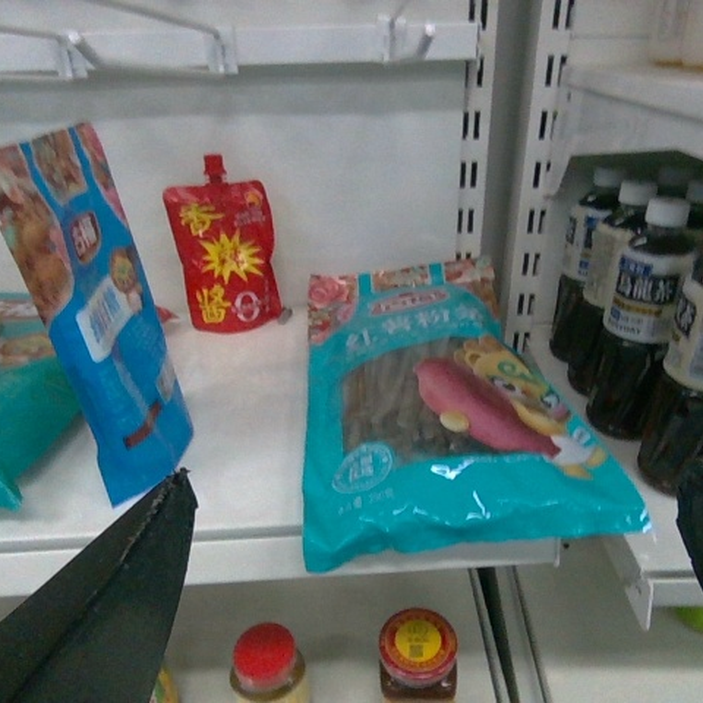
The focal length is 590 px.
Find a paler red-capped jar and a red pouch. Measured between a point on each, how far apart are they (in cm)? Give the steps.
Paler red-capped jar: at (416, 637), depth ≈ 53.0 cm
Red pouch: at (221, 220), depth ≈ 57.0 cm
Gap across the image ≈ 43.0 cm
Depth gap = 57.0 - 53.0 = 4.0 cm
Total distance = √(gap across the image² + depth gap²) = √(43.0² + 4.0²) = 43.2 cm
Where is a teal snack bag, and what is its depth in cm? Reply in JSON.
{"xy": [443, 443], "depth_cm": 37.6}
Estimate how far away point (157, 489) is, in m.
0.09
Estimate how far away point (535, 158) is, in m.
0.61
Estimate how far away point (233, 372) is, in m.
0.55
